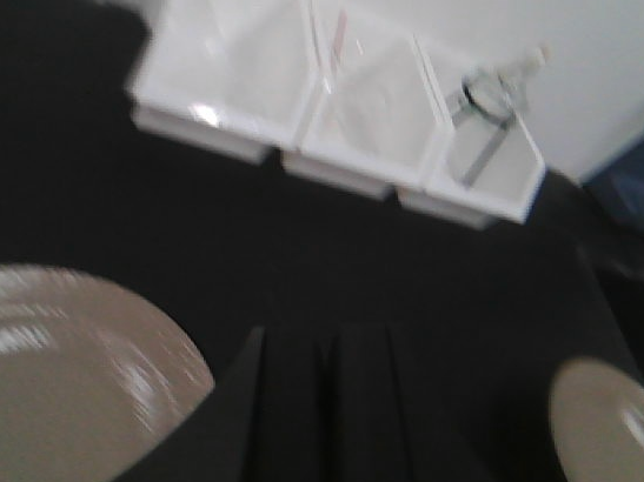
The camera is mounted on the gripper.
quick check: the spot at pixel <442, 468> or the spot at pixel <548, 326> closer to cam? the spot at pixel <442, 468>
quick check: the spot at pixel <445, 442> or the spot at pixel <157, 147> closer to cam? the spot at pixel <445, 442>
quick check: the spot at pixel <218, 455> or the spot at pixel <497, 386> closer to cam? the spot at pixel <218, 455>
